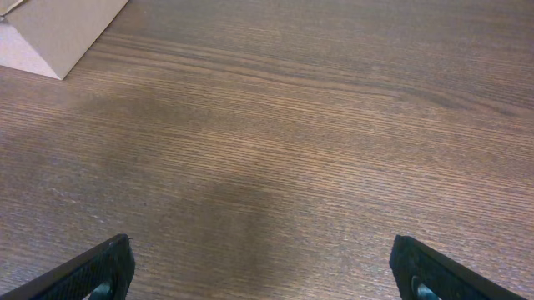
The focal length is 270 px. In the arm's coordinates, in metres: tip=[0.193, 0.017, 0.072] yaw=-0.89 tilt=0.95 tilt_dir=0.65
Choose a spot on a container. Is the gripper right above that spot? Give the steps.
Container: pixel (54, 30)
Going straight down, the gripper lands at: (259, 272)
Error right in the picture ≈ -0.174 m
Error up in the picture ≈ 0.177 m
Picture right, in the arm's axes = (cos(yaw), sin(yaw)) = (cos(-0.89), sin(-0.89)) = (0.629, -0.777)
Picture up, in the arm's axes = (-sin(yaw), cos(yaw)) = (0.777, 0.629)
Move = error right × picture right + error up × picture up = -0.174 × (0.629, -0.777) + 0.177 × (0.777, 0.629) = (0.028, 0.247) m
Target = tip + move = (0.193, 0.017) + (0.028, 0.247) = (0.221, 0.264) m
Distance to move = √(0.028² + 0.247²) = 0.249 m
Lined up (within 0.02 m)? 0.249 ≥ 0.02, so no
